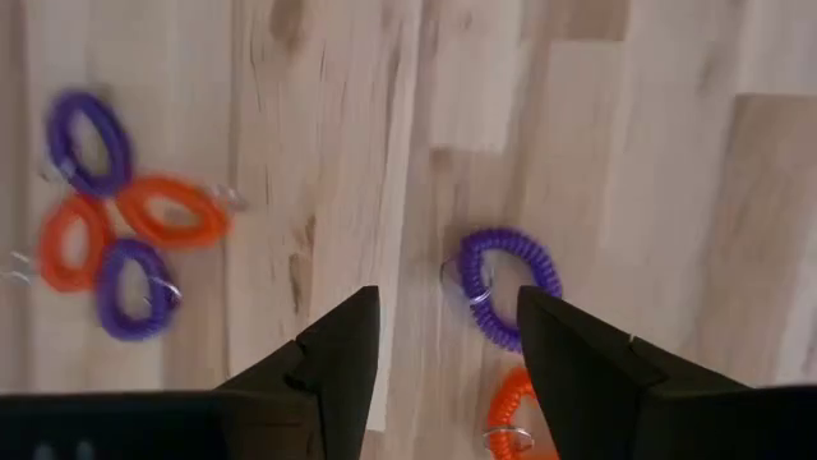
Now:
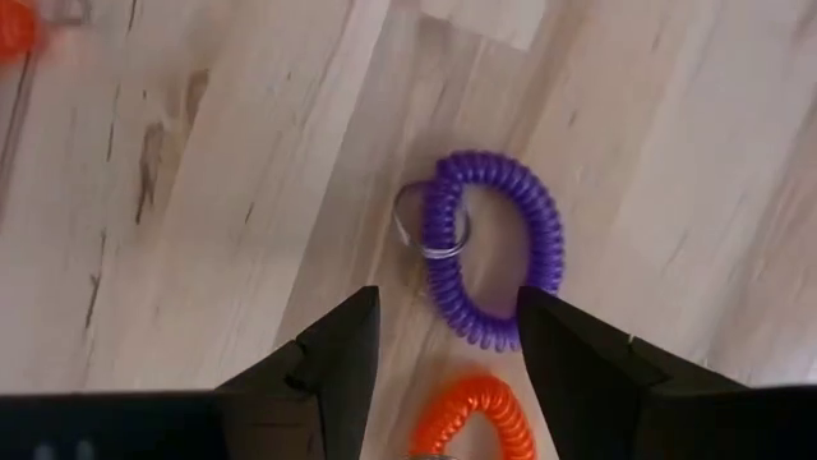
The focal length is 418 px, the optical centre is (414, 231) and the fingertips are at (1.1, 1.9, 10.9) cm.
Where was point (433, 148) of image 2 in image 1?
[458, 230]
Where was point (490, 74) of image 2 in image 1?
[483, 174]
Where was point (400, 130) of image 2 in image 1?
[434, 222]
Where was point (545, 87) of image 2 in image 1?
[522, 173]
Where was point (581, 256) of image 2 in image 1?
[574, 280]
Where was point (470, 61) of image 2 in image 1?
[468, 170]
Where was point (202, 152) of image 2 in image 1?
[322, 264]
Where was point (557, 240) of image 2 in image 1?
[551, 274]
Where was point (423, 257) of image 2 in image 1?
[469, 303]
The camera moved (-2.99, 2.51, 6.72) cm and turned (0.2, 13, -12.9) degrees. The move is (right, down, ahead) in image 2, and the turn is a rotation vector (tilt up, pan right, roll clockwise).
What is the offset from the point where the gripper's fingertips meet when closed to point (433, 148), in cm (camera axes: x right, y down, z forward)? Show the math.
Match in image 1: (458, 230)
Lens distortion: small
Corrected for the turn = (458, 230) rotated by (-0.2, -13, 12.9) degrees = (362, 231)
Disparity in y = 231 − 148 = 83 px
Pixels from centre = 231 − 231 = 0 px
Depth = (focal length × move down − pixels from centre × move ahead) ÷ disparity = (418 × 2.51 − 0 × 6.72) ÷ 83 = (1049.18 − 0) ÷ 83 = 1049.18 ÷ 83 = 12.6 cm
Right of the camera = (x − centre x) × depth ÷ focal length = (433 − 414) × 12.6 ÷ 418 = 0.6 cm
Down from the camera = (y − centre y) × depth ÷ focal length = (148 − 231) × 12.6 ÷ 418 = -2.5 cm
Offset = (right, down, depth) − fingertips = (0.6, -2.5, 12.6) − (1.1, 1.9, 10.9) = (-0.5, -4.4, 1.7) cm
Is that point where the fingertips would close? no
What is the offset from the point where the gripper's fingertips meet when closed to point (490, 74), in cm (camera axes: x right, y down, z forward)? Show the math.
Match in image 1: (483, 174)
Lens distortion: small
Corrected for the turn = (483, 174) rotated by (-0.2, -13, 12.9) degrees = (399, 182)
Disparity in y = 182 − 74 = 108 px
Pixels from centre = 182 − 231 = -49 px
Depth = (focal length × move down − pixels from centre × move ahead) ÷ disparity = (418 × 2.51 − (-49) × 6.72) ÷ 108 = (1049.18 − (-329.28)) ÷ 108 = 1378.46 ÷ 108 = 12.8 cm
Right of the camera = (x − centre x) × depth ÷ focal length = (490 − 414) × 12.8 ÷ 418 = 2.3 cm
Down from the camera = (y − centre y) × depth ÷ focal length = (74 − 231) × 12.8 ÷ 418 = -4.8 cm
Offset = (right, down, depth) − fingertips = (2.3, -4.8, 12.8) − (1.1, 1.9, 10.9) = (1.2, -6.7, 1.9) cm
Is that point where the fingertips would close? no
